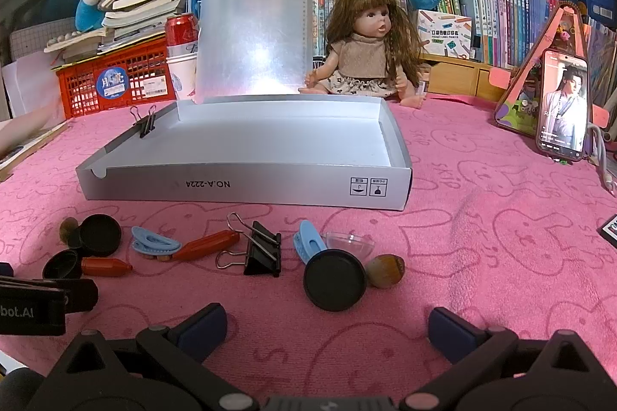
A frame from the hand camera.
Suppose the black binder clip at (263, 254) is centered in the frame; which way should the camera turn to center the brown stone instead, right or left?
[A] right
[B] left
[A] right
Setting something down next to the brown stone but not between the brown stone and the black binder clip at (263, 254), which side of the brown stone should it go, left or right?
[A] right
[B] left
[A] right
